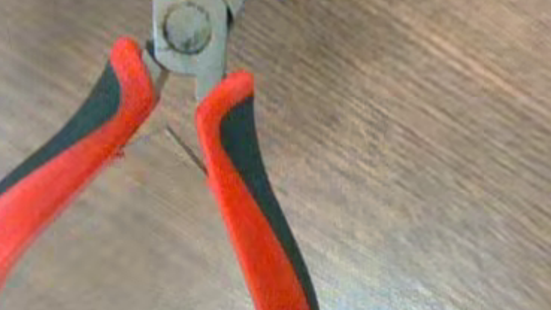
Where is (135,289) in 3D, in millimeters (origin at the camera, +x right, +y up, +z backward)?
(-47, -46, -162)

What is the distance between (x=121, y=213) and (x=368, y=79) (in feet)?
0.297

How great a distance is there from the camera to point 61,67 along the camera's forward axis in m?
0.157

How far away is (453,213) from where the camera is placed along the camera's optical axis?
153 mm

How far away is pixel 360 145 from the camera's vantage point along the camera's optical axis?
0.501ft

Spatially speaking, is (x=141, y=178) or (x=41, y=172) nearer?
(x=41, y=172)

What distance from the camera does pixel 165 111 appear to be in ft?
0.512

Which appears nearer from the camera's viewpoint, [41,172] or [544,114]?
[41,172]

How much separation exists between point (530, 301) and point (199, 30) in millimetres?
135

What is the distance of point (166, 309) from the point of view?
0.162m

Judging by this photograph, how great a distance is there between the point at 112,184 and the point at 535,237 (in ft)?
0.452

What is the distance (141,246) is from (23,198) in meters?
0.080

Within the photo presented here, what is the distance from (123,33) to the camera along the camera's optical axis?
0.155 meters

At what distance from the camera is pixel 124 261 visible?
16.2 cm

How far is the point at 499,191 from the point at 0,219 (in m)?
0.136

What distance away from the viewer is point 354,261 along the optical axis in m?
0.156

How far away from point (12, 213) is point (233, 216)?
0.038 metres

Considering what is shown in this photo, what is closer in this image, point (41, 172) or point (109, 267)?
point (41, 172)

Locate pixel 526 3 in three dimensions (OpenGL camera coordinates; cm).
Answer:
(7.6, 4.6, -14.5)

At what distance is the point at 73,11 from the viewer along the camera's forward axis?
155 millimetres

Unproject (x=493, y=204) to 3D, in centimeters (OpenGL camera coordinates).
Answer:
(6.9, -1.6, -15.1)
